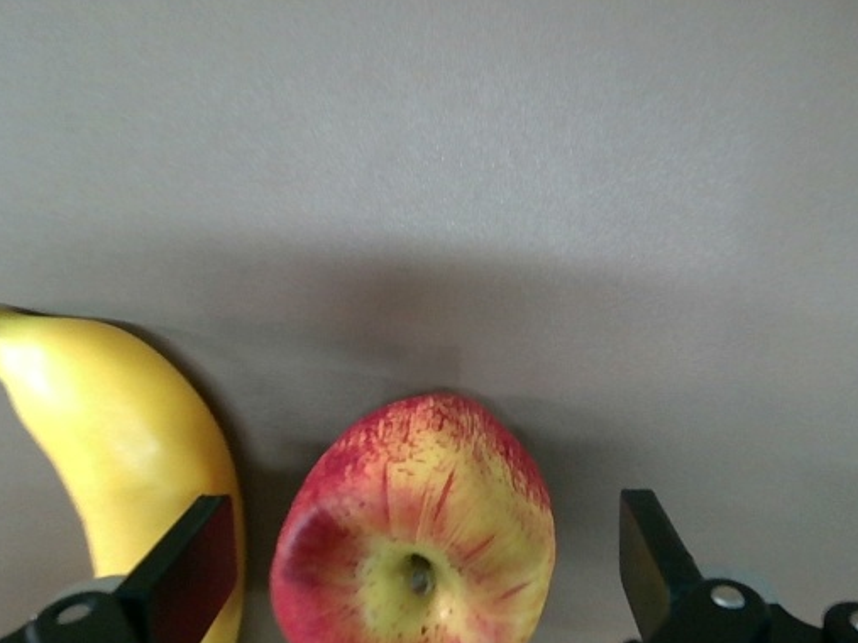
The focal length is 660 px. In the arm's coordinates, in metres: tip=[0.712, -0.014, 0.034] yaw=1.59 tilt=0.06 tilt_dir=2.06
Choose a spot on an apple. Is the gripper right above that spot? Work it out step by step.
Apple: at (417, 549)
Where the gripper would land: (431, 507)
Error right in the picture ≈ -0.003 m
Error up in the picture ≈ -0.005 m
Picture right, in the arm's axes = (cos(yaw), sin(yaw)) = (cos(1.59), sin(1.59)) = (-0.019, 1.000)
Picture up, in the arm's axes = (-sin(yaw), cos(yaw)) = (-1.000, -0.019)
Move = error right * picture right + error up * picture up = -0.003 * (-0.019, 1.000) + (-0.005) * (-1.000, -0.019) = (0.005, -0.003) m
Goal = tip + move = (0.712, -0.014) + (0.005, -0.003) = (0.717, -0.017) m
Distance to move = sqrt(0.005^2 + (-0.003)^2) = 0.006 m
Lined up (within 0.02 m)? 0.006 < 0.02, so yes
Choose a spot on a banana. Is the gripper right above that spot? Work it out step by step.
Banana: at (112, 439)
Where the gripper would land: (431, 507)
Error right in the picture ≈ -0.084 m
Error up in the picture ≈ 0.017 m
Picture right, in the arm's axes = (cos(yaw), sin(yaw)) = (cos(1.59), sin(1.59)) = (-0.019, 1.000)
Picture up, in the arm's axes = (-sin(yaw), cos(yaw)) = (-1.000, -0.019)
Move = error right * picture right + error up * picture up = -0.084 * (-0.019, 1.000) + 0.017 * (-1.000, -0.019) = (-0.015, -0.084) m
Goal = tip + move = (0.712, -0.014) + (-0.015, -0.084) = (0.697, -0.098) m
Distance to move = sqrt((-0.015)^2 + (-0.084)^2) = 0.085 m
Lined up (within 0.02 m)? 0.085 >= 0.02, so no
